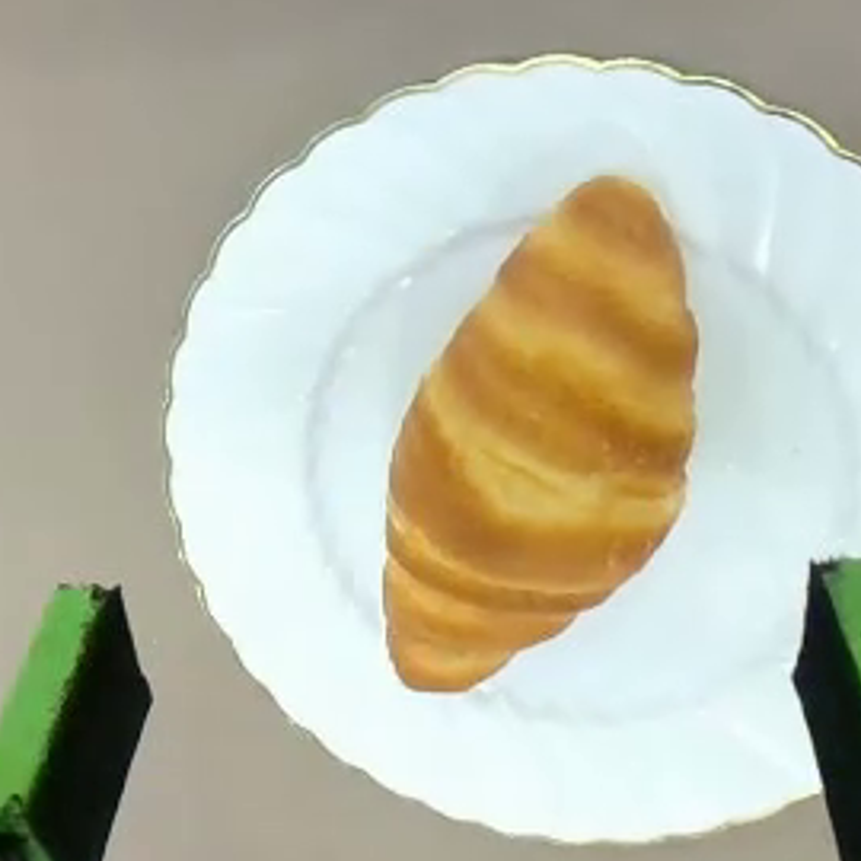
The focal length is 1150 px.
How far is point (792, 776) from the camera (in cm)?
30.1
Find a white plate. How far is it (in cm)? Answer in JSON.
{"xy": [853, 390], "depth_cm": 26.6}
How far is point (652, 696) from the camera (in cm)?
30.8
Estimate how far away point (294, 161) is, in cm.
27.7
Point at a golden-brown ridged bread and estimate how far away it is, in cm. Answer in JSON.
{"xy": [546, 432], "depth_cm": 25.0}
